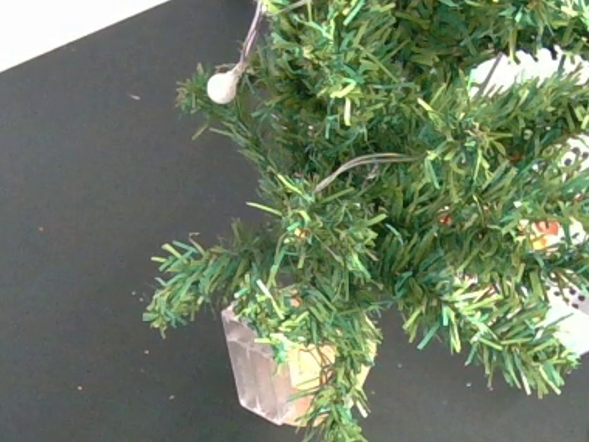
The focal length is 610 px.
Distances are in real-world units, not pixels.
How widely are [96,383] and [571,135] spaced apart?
348mm

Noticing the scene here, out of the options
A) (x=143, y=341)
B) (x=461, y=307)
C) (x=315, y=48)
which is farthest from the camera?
(x=143, y=341)

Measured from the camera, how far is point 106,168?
0.606 meters

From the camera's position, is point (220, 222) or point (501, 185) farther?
point (220, 222)

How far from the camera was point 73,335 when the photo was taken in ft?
1.507

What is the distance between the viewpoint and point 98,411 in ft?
1.370

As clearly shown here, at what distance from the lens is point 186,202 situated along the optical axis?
58.8cm

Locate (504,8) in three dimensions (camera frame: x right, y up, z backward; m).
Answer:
(0.071, 0.072, -0.216)

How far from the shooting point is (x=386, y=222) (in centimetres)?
28.2

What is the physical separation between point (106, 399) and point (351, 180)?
0.269 m

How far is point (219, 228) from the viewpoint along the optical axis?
56.9 cm

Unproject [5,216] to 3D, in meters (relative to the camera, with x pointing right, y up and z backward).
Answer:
(-0.262, 0.004, -0.539)

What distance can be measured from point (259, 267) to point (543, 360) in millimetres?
138

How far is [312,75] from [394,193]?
0.075m

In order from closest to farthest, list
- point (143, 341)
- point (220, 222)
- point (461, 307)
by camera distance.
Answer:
point (461, 307), point (143, 341), point (220, 222)

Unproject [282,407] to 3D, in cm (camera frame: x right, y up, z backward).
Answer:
(-0.8, -13.1, -41.9)

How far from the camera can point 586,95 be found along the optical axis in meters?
0.256

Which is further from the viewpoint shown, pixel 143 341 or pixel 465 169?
pixel 143 341

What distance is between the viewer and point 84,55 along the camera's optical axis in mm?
751

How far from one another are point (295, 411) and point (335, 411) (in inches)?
5.35

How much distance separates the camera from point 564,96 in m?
0.260

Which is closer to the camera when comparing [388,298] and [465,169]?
[465,169]

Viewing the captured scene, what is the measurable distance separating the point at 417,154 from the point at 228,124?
0.149 metres
